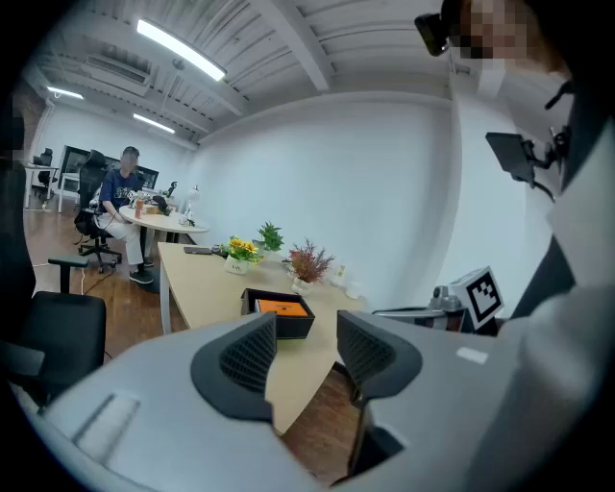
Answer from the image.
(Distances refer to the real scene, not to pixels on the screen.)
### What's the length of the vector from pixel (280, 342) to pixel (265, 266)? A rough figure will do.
Approx. 2 feet

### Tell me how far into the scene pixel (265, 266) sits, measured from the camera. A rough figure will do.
Approx. 3 feet

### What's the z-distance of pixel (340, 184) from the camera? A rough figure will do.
Approx. 4 feet

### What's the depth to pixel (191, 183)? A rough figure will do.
Approx. 10 feet

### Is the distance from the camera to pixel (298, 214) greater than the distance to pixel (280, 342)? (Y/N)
Y

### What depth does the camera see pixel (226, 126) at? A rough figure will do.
Approx. 8 feet

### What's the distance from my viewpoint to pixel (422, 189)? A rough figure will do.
Approx. 3 feet

